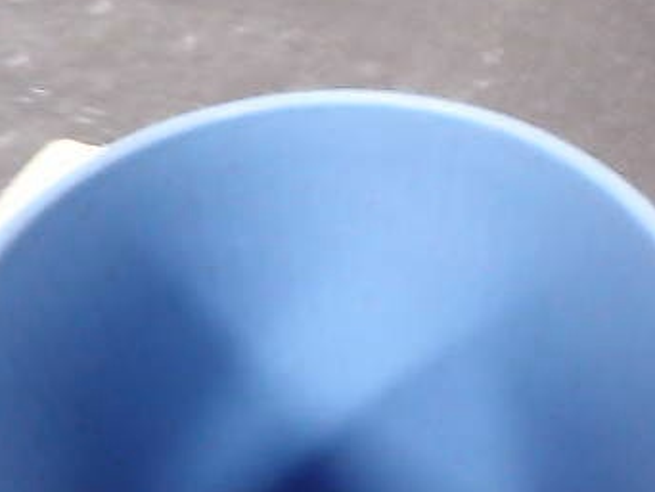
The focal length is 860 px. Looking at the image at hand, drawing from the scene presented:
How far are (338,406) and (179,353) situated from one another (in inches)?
1.17

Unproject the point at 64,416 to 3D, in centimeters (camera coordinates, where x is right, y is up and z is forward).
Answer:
(-3.1, -2.0, 10.0)

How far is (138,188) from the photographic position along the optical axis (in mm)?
104

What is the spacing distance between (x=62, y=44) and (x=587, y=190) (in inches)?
19.88

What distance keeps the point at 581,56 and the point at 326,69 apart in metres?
0.141

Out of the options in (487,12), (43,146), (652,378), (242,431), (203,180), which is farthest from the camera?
(487,12)

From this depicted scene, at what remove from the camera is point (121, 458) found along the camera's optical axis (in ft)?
0.367

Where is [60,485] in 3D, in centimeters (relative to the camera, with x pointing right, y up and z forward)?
(-3.1, -2.8, 9.8)

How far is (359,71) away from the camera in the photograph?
0.493 metres

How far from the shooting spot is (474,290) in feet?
0.378

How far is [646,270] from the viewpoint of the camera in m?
0.088

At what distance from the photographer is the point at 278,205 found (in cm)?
11.5

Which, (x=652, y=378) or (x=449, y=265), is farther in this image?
(x=449, y=265)

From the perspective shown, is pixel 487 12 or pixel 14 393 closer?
pixel 14 393

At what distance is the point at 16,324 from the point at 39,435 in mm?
13

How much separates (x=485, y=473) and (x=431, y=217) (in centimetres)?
4.4

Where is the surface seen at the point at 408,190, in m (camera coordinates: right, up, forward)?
(0.010, 0.007, 0.112)

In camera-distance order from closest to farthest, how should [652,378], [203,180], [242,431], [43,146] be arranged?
[652,378]
[203,180]
[242,431]
[43,146]

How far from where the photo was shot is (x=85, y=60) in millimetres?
530

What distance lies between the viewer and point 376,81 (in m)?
0.484

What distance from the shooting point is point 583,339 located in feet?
0.334

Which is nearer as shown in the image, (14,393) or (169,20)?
(14,393)
